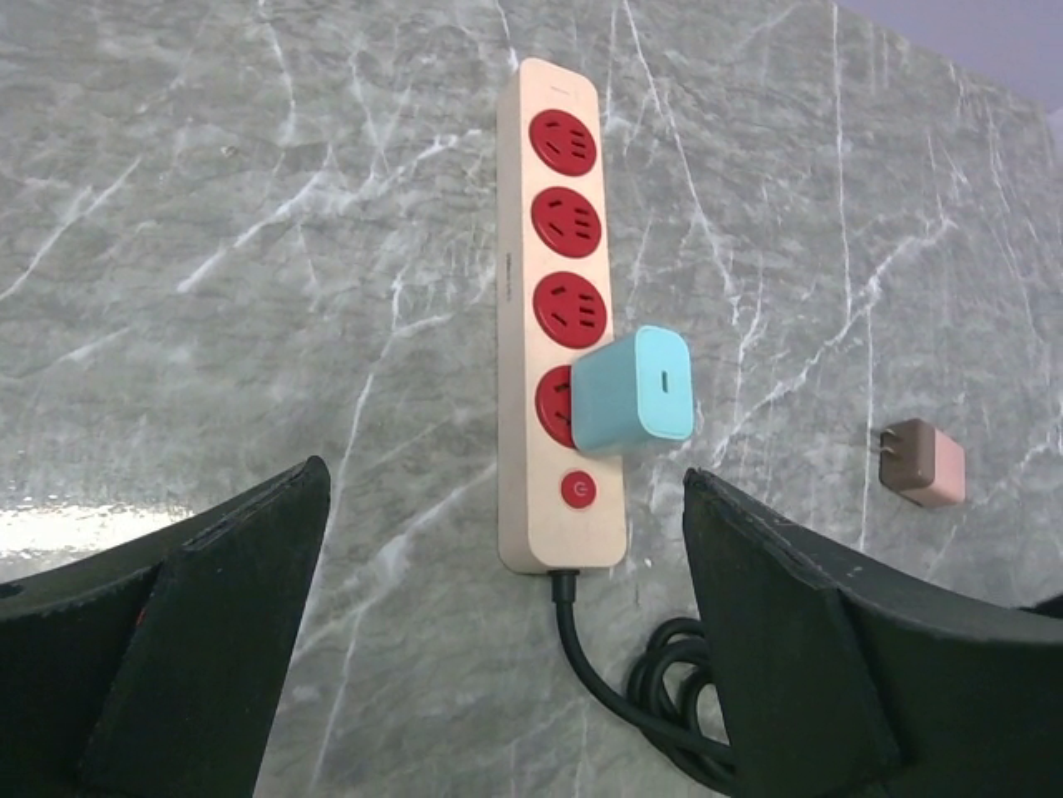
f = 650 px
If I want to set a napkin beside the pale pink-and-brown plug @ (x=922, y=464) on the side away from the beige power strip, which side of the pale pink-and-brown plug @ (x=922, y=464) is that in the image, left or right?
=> right
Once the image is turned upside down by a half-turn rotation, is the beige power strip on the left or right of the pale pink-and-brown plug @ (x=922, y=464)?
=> right
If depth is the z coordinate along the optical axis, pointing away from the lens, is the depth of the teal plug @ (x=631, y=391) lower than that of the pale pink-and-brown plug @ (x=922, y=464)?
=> yes
